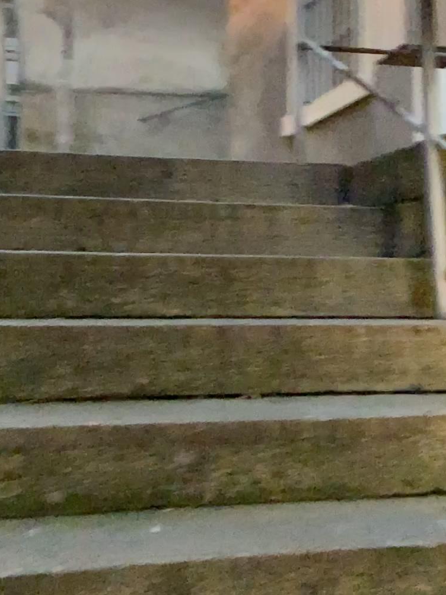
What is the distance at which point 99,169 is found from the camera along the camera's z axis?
2.96m

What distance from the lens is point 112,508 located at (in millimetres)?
1703

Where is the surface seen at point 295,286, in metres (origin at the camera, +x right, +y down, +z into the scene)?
(0.19, -0.03, 2.54)

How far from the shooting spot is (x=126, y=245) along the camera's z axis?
2.62 m

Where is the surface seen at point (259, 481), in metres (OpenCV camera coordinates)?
(0.07, 0.35, 1.80)

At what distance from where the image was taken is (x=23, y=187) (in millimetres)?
2775

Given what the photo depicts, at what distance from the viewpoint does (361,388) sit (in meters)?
2.19

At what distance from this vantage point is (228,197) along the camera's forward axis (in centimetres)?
291

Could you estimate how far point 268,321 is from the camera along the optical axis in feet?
7.25

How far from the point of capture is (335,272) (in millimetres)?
2648

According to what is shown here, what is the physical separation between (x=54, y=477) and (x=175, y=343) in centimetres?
51

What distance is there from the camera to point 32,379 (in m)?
2.00

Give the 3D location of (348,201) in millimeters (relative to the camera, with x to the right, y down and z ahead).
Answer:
(388, -298, 2899)

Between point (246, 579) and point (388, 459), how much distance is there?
0.53 m
